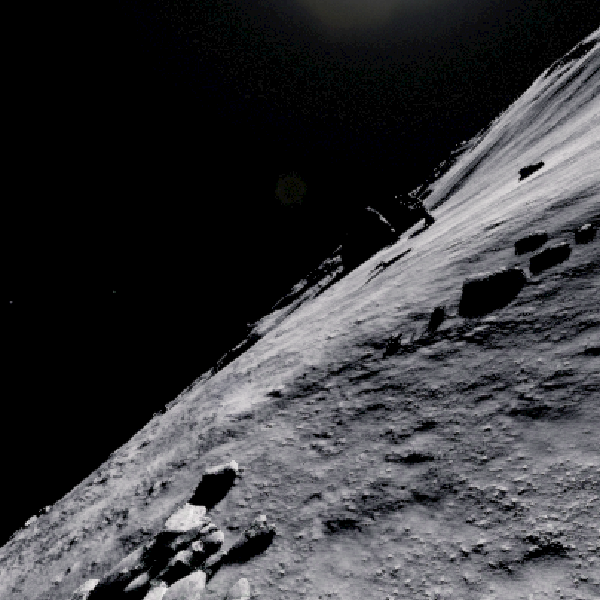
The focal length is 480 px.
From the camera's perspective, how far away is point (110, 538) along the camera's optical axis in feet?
48.2

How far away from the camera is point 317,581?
27.2 feet

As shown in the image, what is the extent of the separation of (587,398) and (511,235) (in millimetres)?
11273

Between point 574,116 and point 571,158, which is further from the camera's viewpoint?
point 574,116

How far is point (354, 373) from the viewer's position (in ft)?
52.4

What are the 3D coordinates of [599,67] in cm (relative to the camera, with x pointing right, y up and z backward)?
(4807, 3772, -7910)

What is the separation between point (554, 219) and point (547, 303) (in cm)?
637

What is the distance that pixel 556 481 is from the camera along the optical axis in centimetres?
764

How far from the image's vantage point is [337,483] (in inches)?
419

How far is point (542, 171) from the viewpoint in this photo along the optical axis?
33.7 metres

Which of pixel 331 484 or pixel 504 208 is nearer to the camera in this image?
pixel 331 484

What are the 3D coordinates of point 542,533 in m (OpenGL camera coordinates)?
(3.31, -3.21, -6.96)

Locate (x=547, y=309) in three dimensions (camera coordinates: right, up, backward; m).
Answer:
(6.18, -0.22, -12.52)

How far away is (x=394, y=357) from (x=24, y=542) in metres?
21.6

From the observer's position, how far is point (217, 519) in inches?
463

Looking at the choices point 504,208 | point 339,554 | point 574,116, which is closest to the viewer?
point 339,554

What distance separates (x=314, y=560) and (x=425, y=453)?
3.00m

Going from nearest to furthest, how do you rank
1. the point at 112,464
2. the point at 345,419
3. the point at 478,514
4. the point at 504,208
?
the point at 478,514, the point at 345,419, the point at 504,208, the point at 112,464

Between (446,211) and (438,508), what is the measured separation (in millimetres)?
64648

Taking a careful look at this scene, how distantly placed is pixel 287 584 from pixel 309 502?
2072 mm

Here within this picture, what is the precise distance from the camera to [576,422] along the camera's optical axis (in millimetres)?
8512

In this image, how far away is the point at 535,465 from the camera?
814 centimetres

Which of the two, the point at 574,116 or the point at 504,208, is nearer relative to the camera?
the point at 504,208
